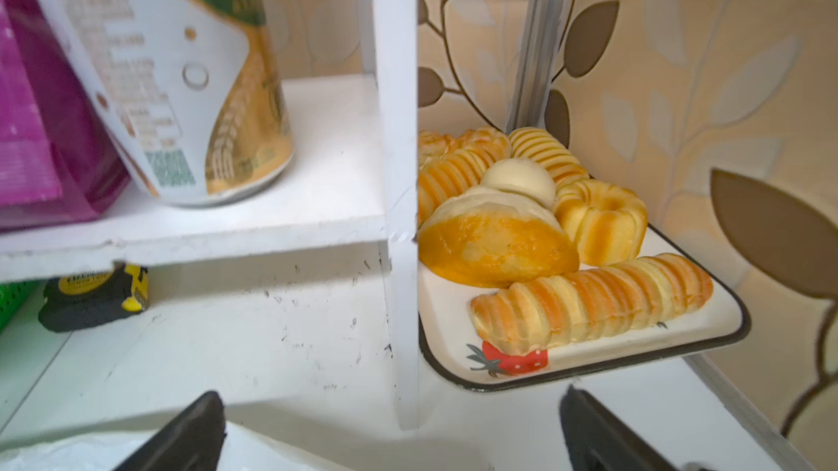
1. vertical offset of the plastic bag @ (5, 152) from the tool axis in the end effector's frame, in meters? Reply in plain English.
In the tool frame, the vertical correction needed to align with the plastic bag @ (5, 152) is 0.057 meters up.
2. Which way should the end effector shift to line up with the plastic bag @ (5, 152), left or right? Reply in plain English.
Horizontally, the plastic bag @ (5, 152) is offset from the gripper to the left.
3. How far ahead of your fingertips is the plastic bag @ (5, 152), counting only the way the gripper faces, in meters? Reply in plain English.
Only counting the approach direction, the plastic bag @ (5, 152) is forward of the fingertip plane by 0.041 meters.
